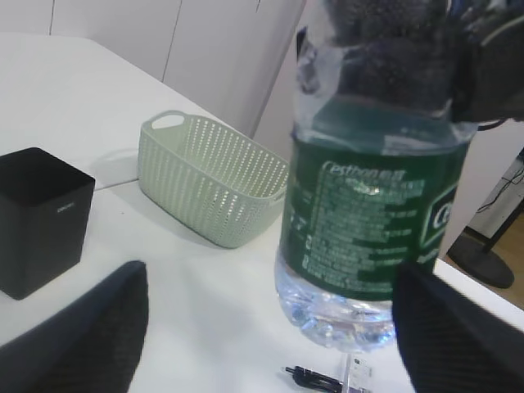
Question: Which half, bottom or top, does the bottle at pixel (379,151) occupy after the frame is given a three-quarter turn clockwise?
[A] bottom
[B] top
Answer: B

Question: After mirroring the image top-to-bottom, is the bottle at pixel (379,151) on the right or left side?
[A] right
[B] left
Answer: A

